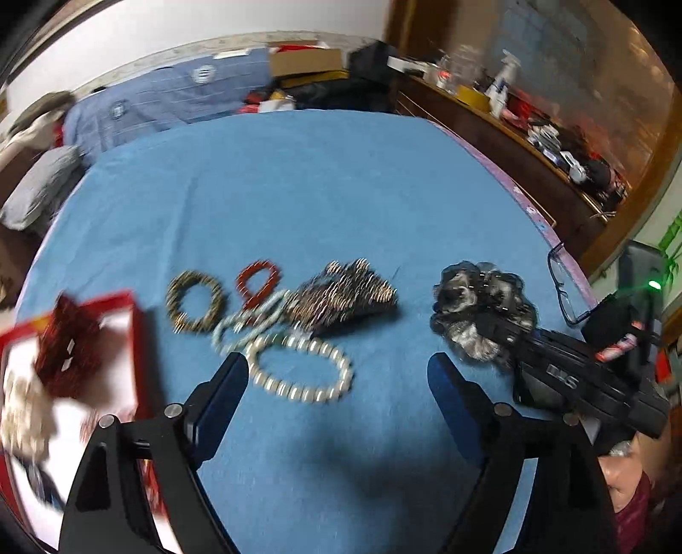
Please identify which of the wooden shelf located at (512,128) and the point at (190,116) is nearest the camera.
The wooden shelf located at (512,128).
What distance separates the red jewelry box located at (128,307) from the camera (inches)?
7.0 inches.
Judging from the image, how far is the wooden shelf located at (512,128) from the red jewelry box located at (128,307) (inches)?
34.0 inches.
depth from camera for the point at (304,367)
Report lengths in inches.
7.4 inches.
